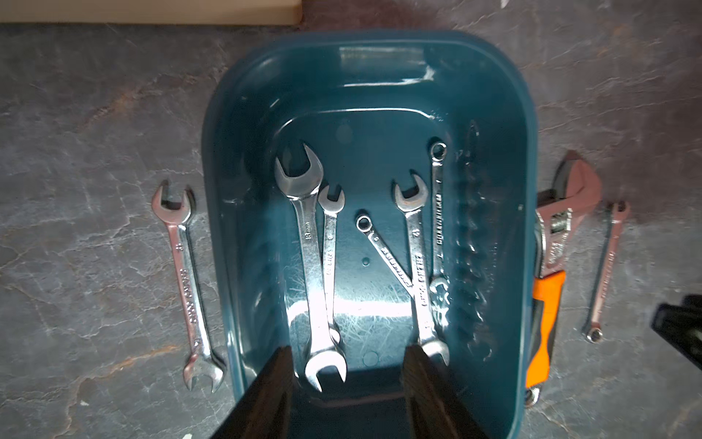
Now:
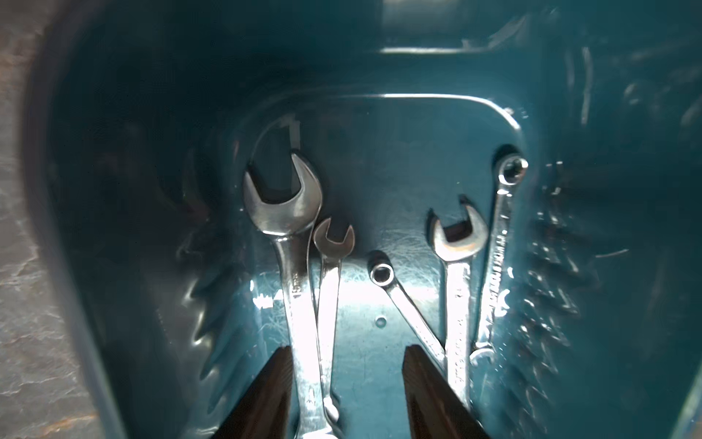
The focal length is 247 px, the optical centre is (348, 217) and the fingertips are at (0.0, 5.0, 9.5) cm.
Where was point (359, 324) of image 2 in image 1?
[351, 264]
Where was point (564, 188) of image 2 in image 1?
[471, 159]
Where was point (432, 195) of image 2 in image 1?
[392, 170]
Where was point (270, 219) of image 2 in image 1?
[291, 187]
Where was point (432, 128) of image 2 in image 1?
[388, 128]
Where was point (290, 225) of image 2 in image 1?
[303, 190]
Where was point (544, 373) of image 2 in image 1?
[485, 290]
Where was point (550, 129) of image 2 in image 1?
[456, 125]
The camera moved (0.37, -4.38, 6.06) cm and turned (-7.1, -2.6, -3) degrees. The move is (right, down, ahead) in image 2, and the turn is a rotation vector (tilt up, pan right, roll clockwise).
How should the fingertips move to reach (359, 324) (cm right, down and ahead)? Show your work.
Same point in image 1: (351, 264)
Lens distortion: small
Without the rotation = (351, 264) rotated by (7.1, 2.6, 3) degrees = (360, 233)
Shift in y = 233 - 324 = -91 px
Pixels from centre = 233 - 217 = 16 px
Depth = (focal length * move down - pixels from centre * move ahead) / shift = (247 * (-4.38) - 16 * 6.06) / (-91) = (-1081.86 - 96.96) / (-91) = -1178.82 / (-91) = 13.0 cm
Right of the camera: about 0.6 cm
Down from the camera: about 5.3 cm
Offset = (right, down, depth) - fingertips = (0.6, 5.3, 13.0) - (0.0, 5.0, 9.5) = (0.6, 0.3, 3.5) cm
Between the fingers? no
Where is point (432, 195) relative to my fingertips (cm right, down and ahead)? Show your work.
Same point in image 1: (392, 170)
Lens distortion: small, but non-square pixels can throw off triangulation
Estimated depth: about 11.6 cm
Right of the camera = (x - centre x) * depth / focal length = (432 - 348) * 11.6 / 247 = 3.9 cm
Down from the camera = (y - centre y) * depth / focal length = (195 - 217) * 11.6 / 247 = -1.0 cm
Offset = (right, down, depth) - fingertips = (3.9, -1.0, 11.6) - (0.0, 5.0, 9.5) = (3.9, -6.0, 2.1) cm
Between the fingers? no
